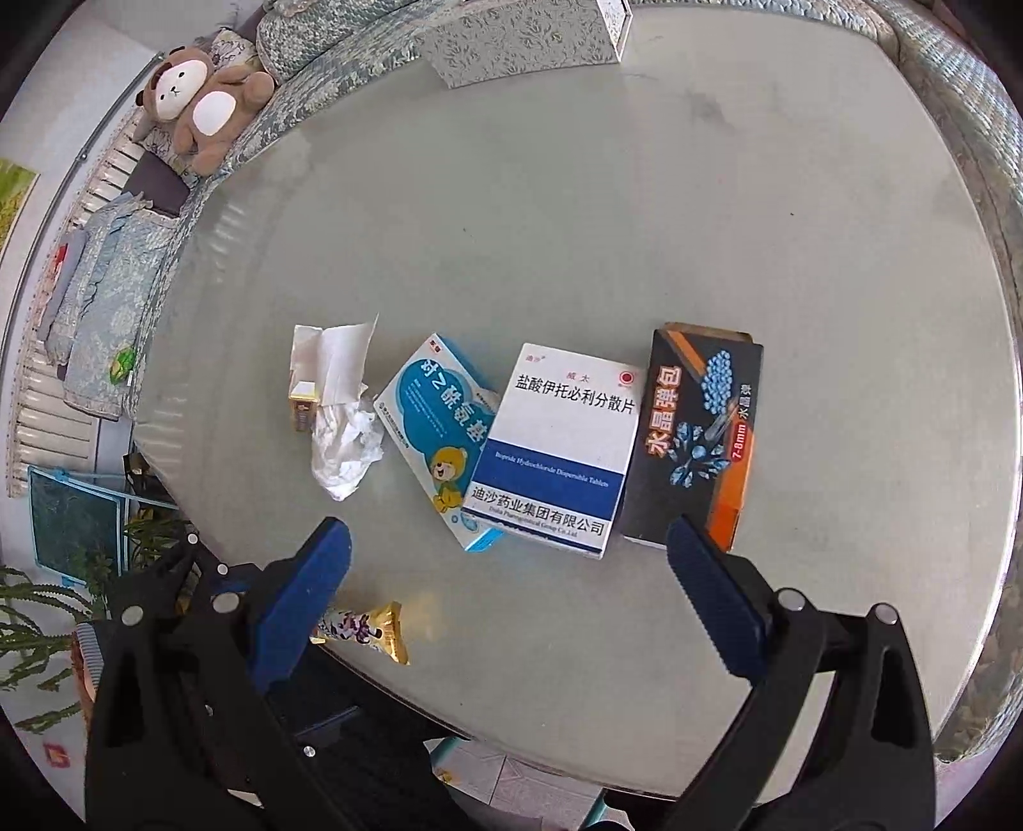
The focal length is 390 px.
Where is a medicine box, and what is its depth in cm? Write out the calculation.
Position in the image: (548, 477)
Endpoints: (492, 427), (627, 465)
Size in pixels = sqrt((627 - 492)^2 + (465 - 427)^2) = 140 px
Real size: about 5.9 cm
Distance from the camera = focal length * real size / size in pixels = 390 * 5.9 / 140 = 16.4 cm
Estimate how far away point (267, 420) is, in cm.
31.9
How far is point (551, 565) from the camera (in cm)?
19.0
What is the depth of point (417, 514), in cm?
22.9
